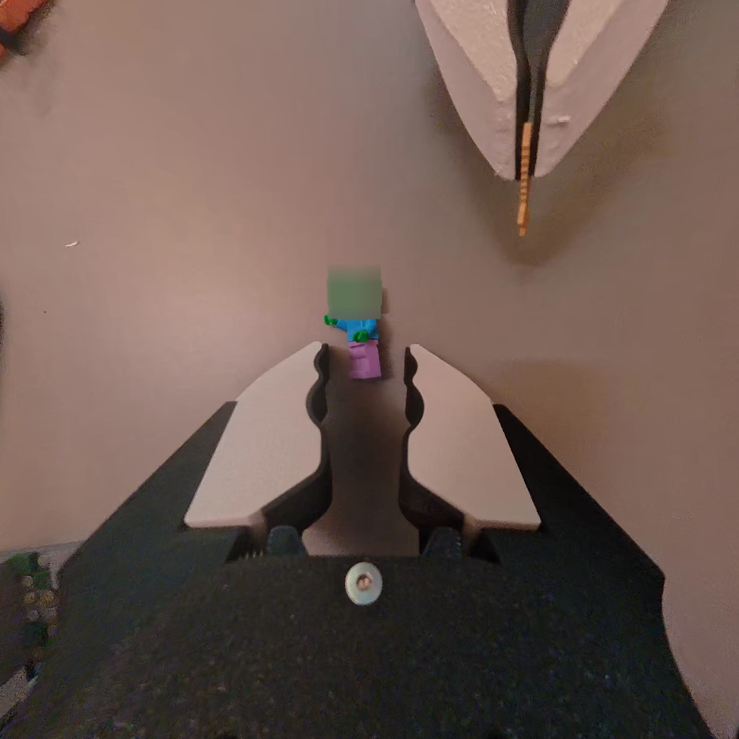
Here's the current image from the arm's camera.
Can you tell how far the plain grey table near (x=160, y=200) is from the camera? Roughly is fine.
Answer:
around 14 cm
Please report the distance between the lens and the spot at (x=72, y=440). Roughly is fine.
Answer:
around 14 cm
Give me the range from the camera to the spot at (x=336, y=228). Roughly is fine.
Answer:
around 15 cm
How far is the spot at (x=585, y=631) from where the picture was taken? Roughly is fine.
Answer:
around 4 cm
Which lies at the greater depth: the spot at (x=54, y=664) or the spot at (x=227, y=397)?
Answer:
the spot at (x=227, y=397)
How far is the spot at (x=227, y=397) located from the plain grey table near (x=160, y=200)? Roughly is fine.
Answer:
around 10 cm
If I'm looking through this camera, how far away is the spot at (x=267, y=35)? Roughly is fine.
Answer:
around 14 cm
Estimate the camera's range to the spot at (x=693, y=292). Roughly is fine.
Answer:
around 15 cm
